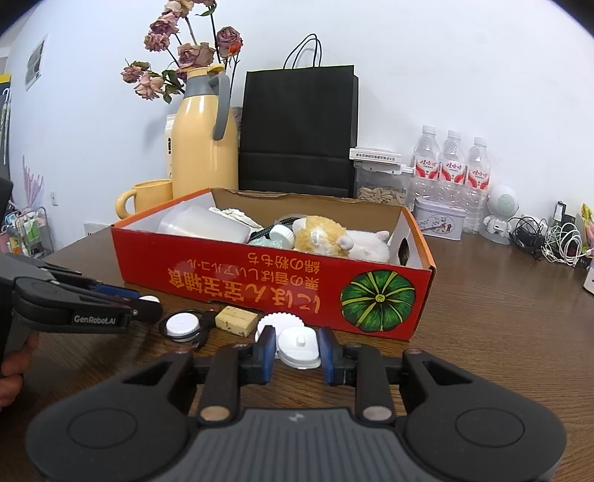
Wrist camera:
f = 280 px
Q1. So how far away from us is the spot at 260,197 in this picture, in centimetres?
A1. 43.7 centimetres

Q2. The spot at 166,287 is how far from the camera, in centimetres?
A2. 27.0 centimetres

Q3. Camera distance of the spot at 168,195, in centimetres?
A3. 52.0 centimetres

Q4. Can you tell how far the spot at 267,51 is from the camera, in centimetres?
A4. 55.4 centimetres

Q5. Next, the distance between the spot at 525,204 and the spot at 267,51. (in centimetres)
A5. 77.2 centimetres

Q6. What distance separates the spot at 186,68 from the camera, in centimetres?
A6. 43.6 centimetres

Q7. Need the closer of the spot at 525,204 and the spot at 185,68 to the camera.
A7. the spot at 185,68

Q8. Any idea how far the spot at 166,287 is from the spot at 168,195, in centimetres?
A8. 33.0 centimetres

